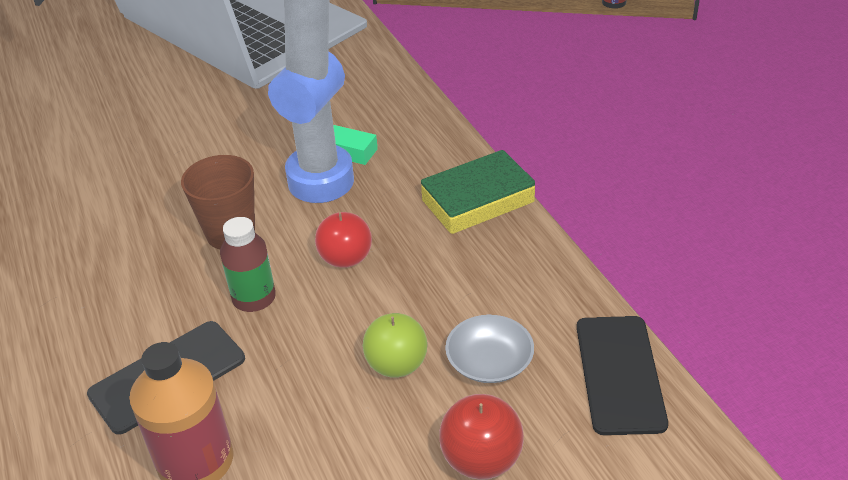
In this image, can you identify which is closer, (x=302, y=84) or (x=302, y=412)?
(x=302, y=412)

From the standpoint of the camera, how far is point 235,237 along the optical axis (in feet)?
3.184

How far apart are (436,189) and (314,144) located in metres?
0.147

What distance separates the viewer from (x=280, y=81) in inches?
41.56

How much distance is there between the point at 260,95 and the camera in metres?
1.330

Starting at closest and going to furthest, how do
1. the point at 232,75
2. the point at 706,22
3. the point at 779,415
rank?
1. the point at 232,75
2. the point at 779,415
3. the point at 706,22

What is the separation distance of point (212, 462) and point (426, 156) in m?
0.500

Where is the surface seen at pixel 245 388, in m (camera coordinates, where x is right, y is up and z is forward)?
(-0.173, -0.144, 0.954)

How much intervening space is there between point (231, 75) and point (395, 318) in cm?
57.7

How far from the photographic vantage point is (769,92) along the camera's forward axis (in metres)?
2.379

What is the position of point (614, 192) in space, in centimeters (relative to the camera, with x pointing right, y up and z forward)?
(41.2, 10.3, 212.7)

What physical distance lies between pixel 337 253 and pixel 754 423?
949 millimetres

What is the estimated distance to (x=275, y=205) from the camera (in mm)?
1157

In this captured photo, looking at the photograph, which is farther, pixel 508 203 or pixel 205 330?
pixel 508 203

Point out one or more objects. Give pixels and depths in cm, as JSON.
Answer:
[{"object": "cup", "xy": [218, 184], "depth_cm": 111.3}, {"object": "sponge", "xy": [477, 191], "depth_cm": 111.1}]

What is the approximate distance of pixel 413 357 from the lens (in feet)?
3.034

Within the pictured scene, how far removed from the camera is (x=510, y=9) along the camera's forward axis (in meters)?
2.725

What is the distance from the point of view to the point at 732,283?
1.909m
